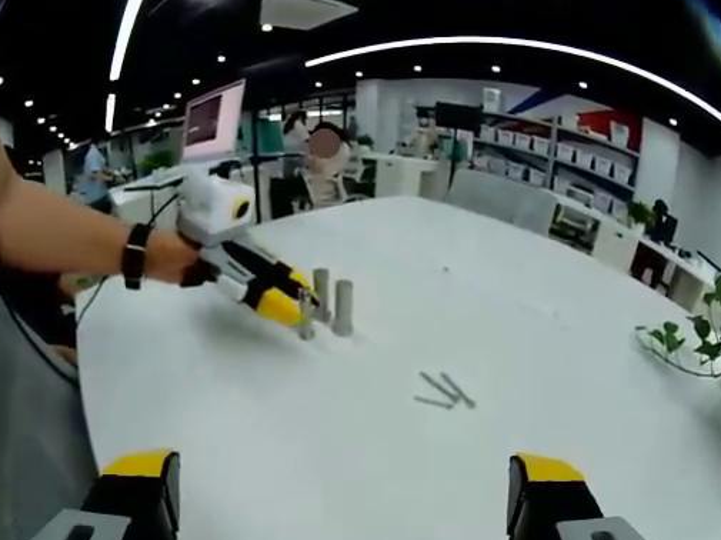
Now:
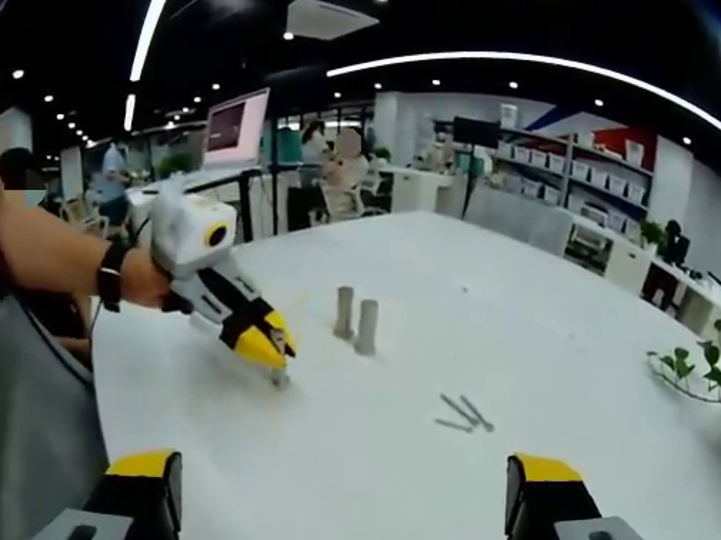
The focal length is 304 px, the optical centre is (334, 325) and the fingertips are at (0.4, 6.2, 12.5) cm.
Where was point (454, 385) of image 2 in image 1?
[436, 362]
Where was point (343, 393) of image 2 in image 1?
[322, 374]
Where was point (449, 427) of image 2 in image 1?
[429, 404]
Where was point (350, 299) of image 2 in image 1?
[326, 280]
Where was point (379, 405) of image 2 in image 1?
[357, 384]
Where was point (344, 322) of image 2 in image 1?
[322, 303]
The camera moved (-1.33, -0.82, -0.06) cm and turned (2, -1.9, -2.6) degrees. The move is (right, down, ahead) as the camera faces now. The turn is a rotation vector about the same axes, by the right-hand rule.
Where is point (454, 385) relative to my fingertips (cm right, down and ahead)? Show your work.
Match in image 1: (436, 362)
Lens distortion: small
With the camera's turn undone = (436, 362) rotated by (-2, 1.9, 2.6) degrees = (446, 378)
Shift in x = 446 − 454 = -8 px, too small to triangulate
Depth by eye ≈ 31.5 cm
Right of the camera ≈ 13.4 cm
Down from the camera ≈ 6.6 cm
From the fingertips = (right, down, depth) − fingertips = (13.4, 6.6, 31.5) − (0.4, 6.2, 12.5) = (13.0, 0.4, 19.0) cm
If I closed now, would that point be between the fingertips? no
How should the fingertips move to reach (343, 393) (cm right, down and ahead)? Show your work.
Match in image 1: (322, 374)
Lens distortion: small
With the camera's turn undone = (322, 374) rotated by (-2, 1.9, 2.6) degrees = (330, 385)
Shift in x = 330 − 343 = -13 px
Pixels from centre = 330 − 334 = -4 px
Depth = (focal length × move right − pixels from centre × move ahead) / shift = (304 × (-1.33) − (-4) × (-0.06)) / (-13) = (-404.32 − 0.24) / (-13) = -404.56 / (-13) = 31.1 cm
Right of the camera = (x − centre x) × depth / focal length = (343 − 334) × 31.1 / 304 = 0.9 cm
Down from the camera = (y − centre y) × depth / focal length = (393 − 325) × 31.1 / 304 = 7.0 cm
From the fingertips = (right, down, depth) − fingertips = (0.9, 7.0, 31.1) − (0.4, 6.2, 12.5) = (0.5, 0.8, 18.6) cm
If I closed now, would that point be between the fingertips? no
